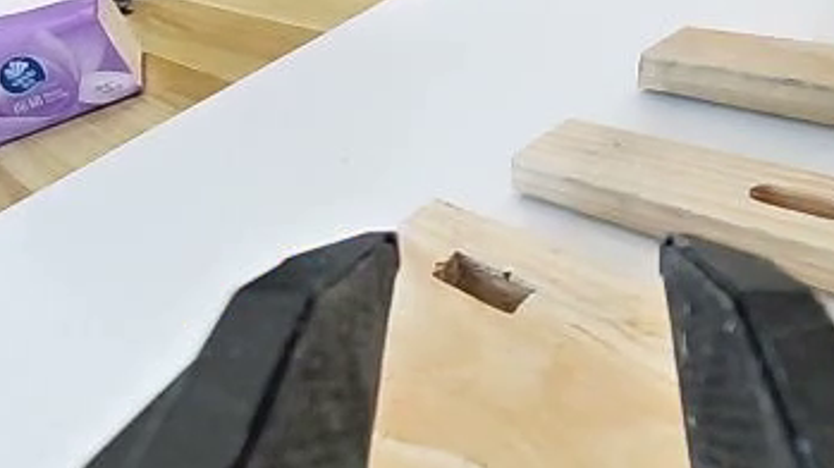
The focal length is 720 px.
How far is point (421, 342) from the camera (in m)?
0.220
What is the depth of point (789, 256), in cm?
23.1
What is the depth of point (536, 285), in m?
0.230
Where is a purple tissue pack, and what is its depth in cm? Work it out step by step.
Location: (27, 70)
Endpoints: (8, 14), (50, 126)
Apparent span = √((50 − 8)² + (126 − 14)²) = 120 px
True span ≈ 7.7 cm
Distance from the camera = focal length × true span / apparent span = 720 × 7.7 / 120 = 46.2 cm
